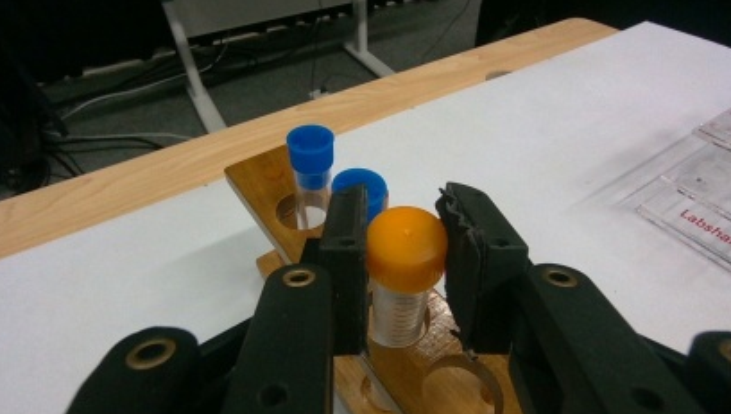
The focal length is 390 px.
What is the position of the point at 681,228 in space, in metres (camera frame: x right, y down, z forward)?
(0.211, 0.014, 0.255)

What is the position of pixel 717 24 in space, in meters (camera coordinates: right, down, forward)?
(0.768, -0.399, 0.835)

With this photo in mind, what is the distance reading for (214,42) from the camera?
1860mm

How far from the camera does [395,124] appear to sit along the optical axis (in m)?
0.35

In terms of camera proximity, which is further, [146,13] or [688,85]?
[146,13]

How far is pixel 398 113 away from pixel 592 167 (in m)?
0.17

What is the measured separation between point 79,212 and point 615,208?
408 mm

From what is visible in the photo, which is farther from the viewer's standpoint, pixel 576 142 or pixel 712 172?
pixel 576 142

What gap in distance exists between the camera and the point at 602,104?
1.230 feet

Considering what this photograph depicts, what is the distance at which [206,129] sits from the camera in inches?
55.36

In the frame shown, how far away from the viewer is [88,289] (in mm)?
236

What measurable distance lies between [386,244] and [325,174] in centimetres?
5.9

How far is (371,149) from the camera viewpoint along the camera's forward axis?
327 millimetres

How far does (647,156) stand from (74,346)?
1.389ft

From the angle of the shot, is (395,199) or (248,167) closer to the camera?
(248,167)

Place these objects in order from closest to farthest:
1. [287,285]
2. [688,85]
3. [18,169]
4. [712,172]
[287,285] → [712,172] → [688,85] → [18,169]

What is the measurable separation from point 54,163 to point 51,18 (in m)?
0.68

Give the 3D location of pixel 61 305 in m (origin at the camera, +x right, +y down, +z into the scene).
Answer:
(-0.180, 0.058, 0.229)

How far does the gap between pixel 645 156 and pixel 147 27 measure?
2027mm

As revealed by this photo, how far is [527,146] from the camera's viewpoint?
12.97 inches

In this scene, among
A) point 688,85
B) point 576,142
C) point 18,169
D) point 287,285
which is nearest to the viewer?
point 287,285

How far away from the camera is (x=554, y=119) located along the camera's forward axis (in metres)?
0.36

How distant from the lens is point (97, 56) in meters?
1.70
